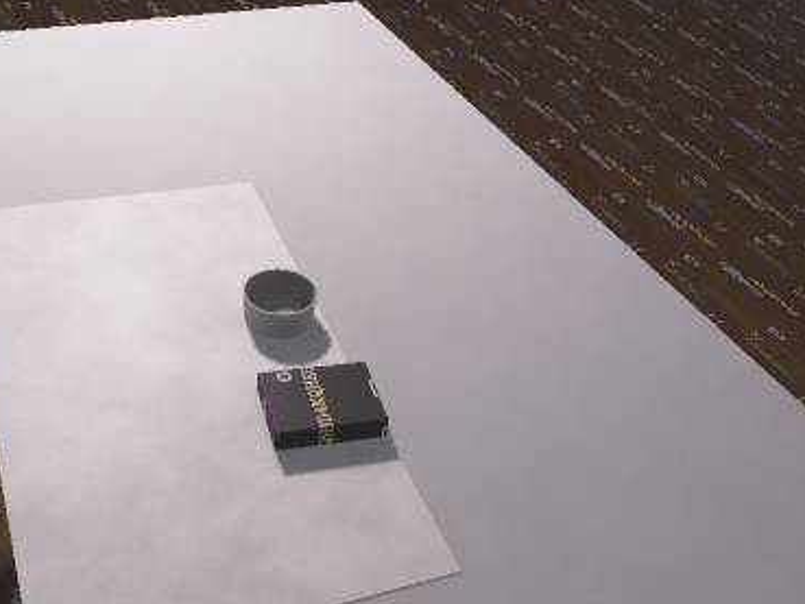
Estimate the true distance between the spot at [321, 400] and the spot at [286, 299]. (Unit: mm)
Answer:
147
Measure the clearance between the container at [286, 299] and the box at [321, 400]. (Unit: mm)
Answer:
57
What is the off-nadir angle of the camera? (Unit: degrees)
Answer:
52
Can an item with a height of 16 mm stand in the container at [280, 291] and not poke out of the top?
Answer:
Yes.
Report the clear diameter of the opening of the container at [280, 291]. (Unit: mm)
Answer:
61
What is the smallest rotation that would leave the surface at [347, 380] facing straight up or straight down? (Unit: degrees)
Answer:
0
